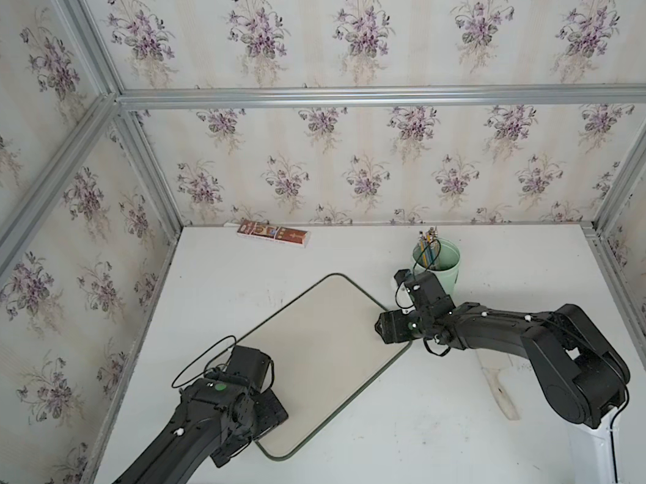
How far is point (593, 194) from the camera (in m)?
1.212
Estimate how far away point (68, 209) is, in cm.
84.9
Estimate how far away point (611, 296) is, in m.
1.093
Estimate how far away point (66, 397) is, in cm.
83.4
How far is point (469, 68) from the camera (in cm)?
95.5
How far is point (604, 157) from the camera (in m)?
1.122
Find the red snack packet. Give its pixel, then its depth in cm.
(247, 228), 120.5 cm
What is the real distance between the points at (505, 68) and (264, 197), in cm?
66.9
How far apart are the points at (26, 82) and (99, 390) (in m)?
0.595
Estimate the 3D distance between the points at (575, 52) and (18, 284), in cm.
112.4
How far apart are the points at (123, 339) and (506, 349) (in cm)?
85.1
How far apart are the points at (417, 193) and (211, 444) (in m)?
0.834
